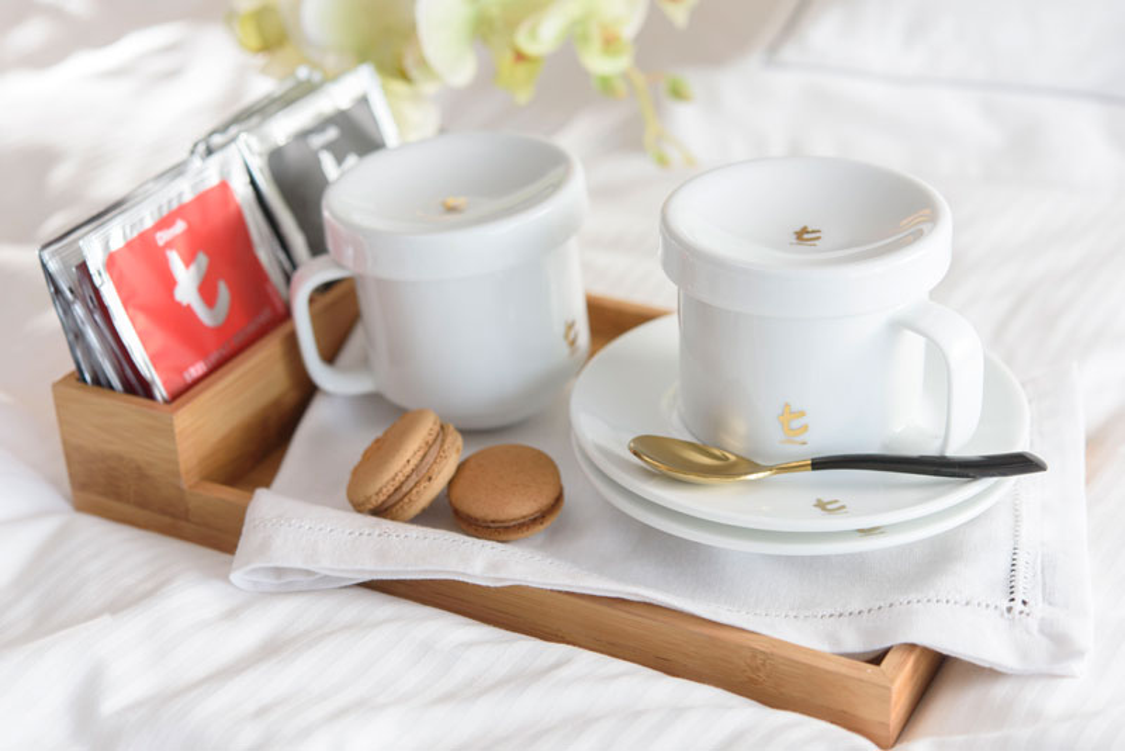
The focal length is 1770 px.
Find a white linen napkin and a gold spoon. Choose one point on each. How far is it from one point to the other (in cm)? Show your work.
White linen napkin: at (786, 598), depth ≈ 55.4 cm
Gold spoon: at (744, 467), depth ≈ 56.0 cm
Offset in the image plane ≈ 4.3 cm
Depth offset = 56.0 − 55.4 = 0.6 cm
Distance = √(offset in the image plane² + depth offset²) = √(4.3² + 0.6²) = 4.3 cm
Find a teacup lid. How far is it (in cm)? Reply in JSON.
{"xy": [806, 238], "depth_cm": 55.4}
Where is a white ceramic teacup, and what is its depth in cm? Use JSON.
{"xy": [816, 310], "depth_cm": 53.0}
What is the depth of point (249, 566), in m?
0.580
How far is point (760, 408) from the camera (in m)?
0.561
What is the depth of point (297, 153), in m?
0.696
